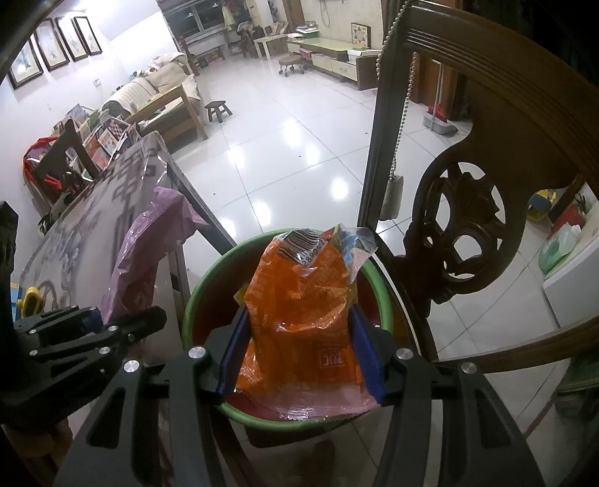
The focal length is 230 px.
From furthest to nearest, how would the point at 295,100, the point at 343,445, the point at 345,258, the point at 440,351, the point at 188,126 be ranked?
the point at 295,100
the point at 188,126
the point at 440,351
the point at 343,445
the point at 345,258

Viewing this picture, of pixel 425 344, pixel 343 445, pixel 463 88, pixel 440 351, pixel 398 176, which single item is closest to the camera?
pixel 425 344

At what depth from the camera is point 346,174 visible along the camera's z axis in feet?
4.13

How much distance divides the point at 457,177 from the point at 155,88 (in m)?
3.57

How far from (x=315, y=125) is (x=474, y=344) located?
5.664 feet

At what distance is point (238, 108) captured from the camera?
2.02 m

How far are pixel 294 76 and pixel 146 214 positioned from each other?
306.0cm

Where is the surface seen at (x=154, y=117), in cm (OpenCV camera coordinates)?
(-135.1, -125.5, 154.9)

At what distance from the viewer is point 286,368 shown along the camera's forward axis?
4.24 inches

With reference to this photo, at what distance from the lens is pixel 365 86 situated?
1806 mm

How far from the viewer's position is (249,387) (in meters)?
0.11

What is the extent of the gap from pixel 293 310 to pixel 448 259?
0.26 metres

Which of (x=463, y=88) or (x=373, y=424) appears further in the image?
(x=463, y=88)

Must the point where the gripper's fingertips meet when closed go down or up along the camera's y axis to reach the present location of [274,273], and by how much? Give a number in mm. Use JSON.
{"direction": "up", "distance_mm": 26}

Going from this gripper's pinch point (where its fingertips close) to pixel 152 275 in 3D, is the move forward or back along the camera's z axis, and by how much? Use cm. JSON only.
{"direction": "forward", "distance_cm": 2.2}

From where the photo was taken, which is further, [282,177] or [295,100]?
[295,100]

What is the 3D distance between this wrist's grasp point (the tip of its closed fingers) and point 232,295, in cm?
21.0

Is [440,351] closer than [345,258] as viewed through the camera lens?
No

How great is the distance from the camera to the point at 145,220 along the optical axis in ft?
0.47

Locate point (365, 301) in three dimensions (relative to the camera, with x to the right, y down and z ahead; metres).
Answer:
(0.082, 0.060, 0.273)

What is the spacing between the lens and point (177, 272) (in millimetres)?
267

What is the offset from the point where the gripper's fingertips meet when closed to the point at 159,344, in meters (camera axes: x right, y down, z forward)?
(-0.139, 0.054, 0.054)

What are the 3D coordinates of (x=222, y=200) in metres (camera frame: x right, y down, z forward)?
(-0.471, -0.320, 1.336)

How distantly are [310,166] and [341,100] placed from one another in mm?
1005

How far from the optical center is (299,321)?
4.21 inches

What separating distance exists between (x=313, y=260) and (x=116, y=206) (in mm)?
380

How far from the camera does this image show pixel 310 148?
1.43 metres
